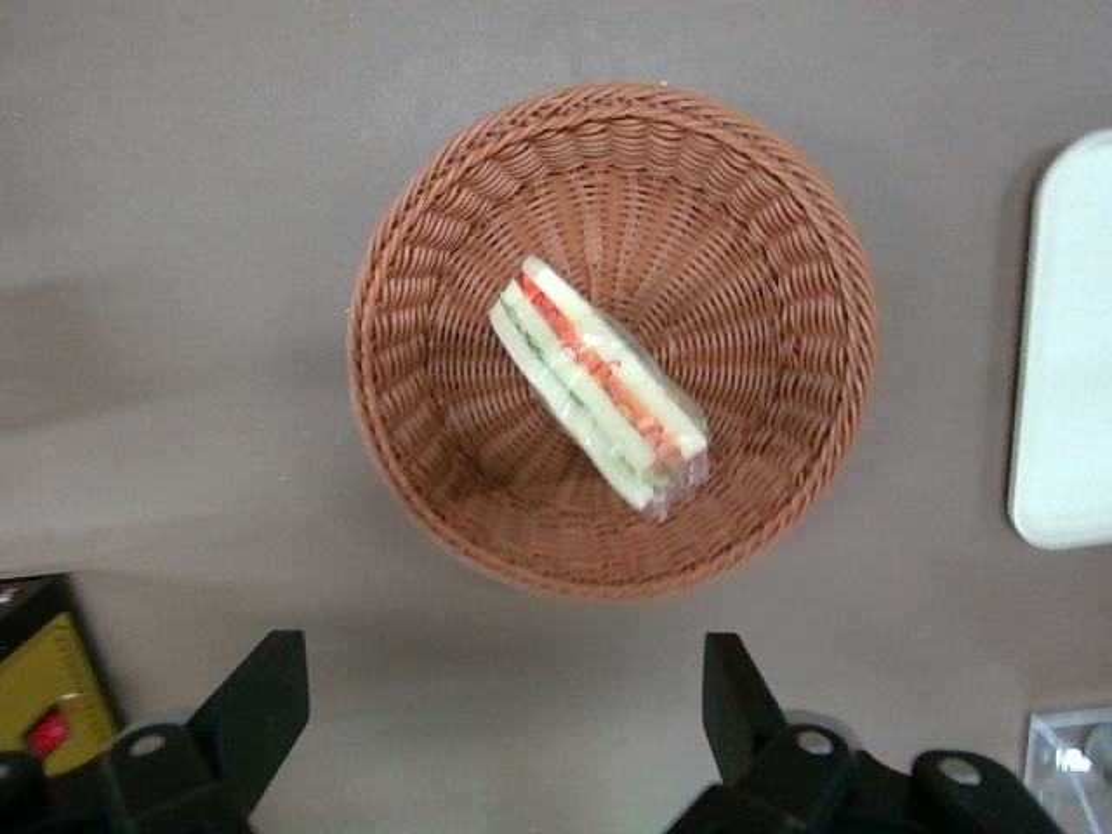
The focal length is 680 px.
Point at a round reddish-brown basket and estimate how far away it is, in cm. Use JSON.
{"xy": [436, 348], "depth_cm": 41.0}
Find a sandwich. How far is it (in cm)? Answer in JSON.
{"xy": [600, 384], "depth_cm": 33.6}
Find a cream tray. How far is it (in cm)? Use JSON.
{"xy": [1065, 348], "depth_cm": 42.7}
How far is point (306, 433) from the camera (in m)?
0.442
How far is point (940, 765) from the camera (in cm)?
9.7
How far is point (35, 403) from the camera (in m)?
0.433
